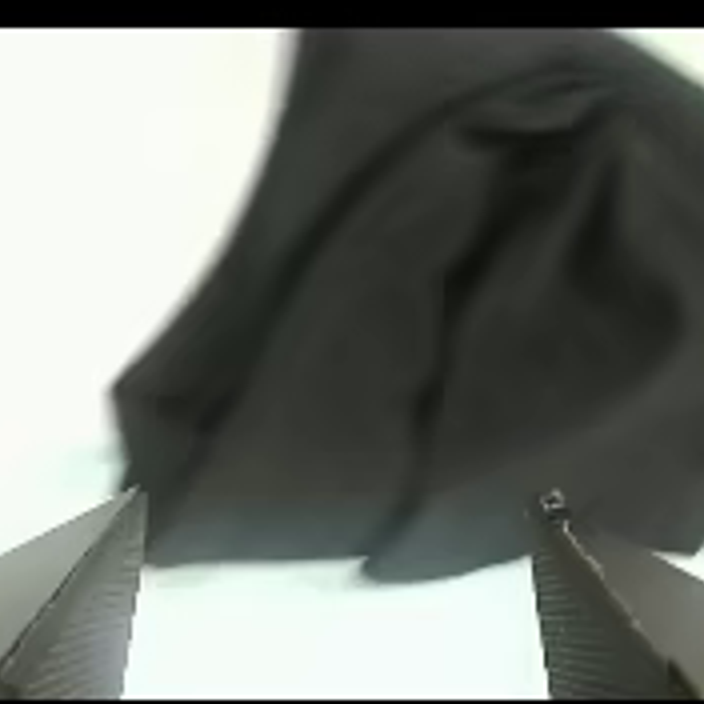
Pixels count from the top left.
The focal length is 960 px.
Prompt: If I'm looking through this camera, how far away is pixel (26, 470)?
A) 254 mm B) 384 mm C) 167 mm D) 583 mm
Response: A) 254 mm

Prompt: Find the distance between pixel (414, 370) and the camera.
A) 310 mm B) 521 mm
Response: A) 310 mm

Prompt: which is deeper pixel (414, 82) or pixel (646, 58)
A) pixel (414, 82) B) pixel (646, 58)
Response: B) pixel (646, 58)

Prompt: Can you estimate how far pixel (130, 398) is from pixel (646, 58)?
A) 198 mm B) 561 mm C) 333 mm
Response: A) 198 mm

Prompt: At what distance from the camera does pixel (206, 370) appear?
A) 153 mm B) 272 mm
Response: B) 272 mm

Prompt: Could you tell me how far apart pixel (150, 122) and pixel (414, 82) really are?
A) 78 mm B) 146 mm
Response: A) 78 mm

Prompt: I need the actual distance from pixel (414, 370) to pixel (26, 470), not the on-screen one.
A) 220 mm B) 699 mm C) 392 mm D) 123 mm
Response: D) 123 mm

